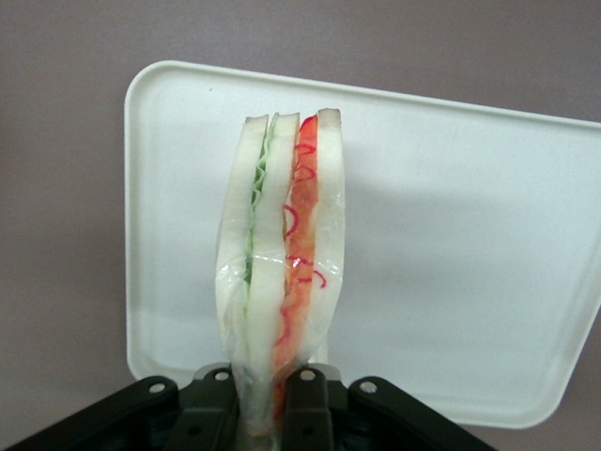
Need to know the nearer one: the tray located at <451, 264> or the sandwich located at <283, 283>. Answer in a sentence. Of the sandwich located at <283, 283> and the tray located at <451, 264>, the one nearer the lens is the sandwich.
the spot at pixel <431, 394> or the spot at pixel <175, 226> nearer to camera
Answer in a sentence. Between the spot at pixel <431, 394> and the spot at pixel <175, 226>, the one more in the foreground is the spot at pixel <175, 226>.
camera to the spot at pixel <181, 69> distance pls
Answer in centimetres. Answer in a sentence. The distance between the lens and the spot at pixel <181, 69> is 24.9cm.
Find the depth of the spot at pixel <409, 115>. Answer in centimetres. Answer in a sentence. The spot at pixel <409, 115> appears at a camera distance of 26.0cm.
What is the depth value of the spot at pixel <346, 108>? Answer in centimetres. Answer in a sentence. The distance between the lens and the spot at pixel <346, 108> is 25.8cm.
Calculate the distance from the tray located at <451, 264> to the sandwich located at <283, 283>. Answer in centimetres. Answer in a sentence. As the crow flies, the tray located at <451, 264> to the sandwich located at <283, 283> is 21.0cm.
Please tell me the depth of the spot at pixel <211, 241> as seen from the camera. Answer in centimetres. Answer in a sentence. The range from the camera to the spot at pixel <211, 241> is 28.6cm.
